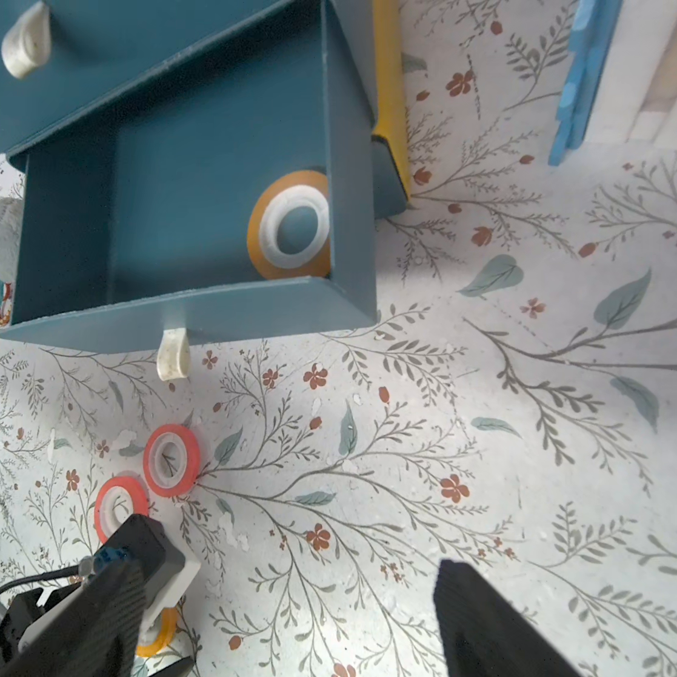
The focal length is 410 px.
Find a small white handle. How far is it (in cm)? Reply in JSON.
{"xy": [27, 39], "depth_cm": 13.8}
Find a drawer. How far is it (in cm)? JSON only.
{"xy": [148, 183], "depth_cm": 26.4}
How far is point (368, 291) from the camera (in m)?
0.171
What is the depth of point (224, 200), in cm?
23.3
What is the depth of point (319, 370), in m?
0.280
